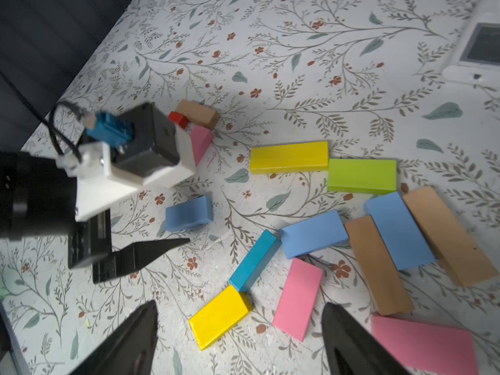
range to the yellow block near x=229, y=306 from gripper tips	13 cm
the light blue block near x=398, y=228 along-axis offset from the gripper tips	10 cm
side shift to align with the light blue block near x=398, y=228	right 14 cm
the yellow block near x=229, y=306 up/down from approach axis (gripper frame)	down 10 cm
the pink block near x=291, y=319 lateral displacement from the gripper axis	right 4 cm
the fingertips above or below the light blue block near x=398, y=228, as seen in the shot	below
